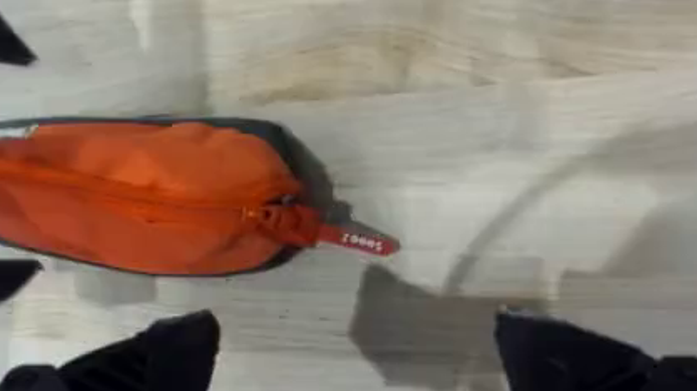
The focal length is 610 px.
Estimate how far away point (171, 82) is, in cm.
34.9
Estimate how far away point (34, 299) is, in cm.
40.0
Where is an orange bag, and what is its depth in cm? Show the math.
Position in the image: (147, 196)
Opposite edges: (131, 121), (131, 269)
Size in pixels = 269 - 121 = 148 px
Actual size ≈ 6.9 cm
Depth = focal length · actual size / size in pixels = 610 · 6.9 / 148 = 28.4 cm
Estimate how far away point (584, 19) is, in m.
0.271
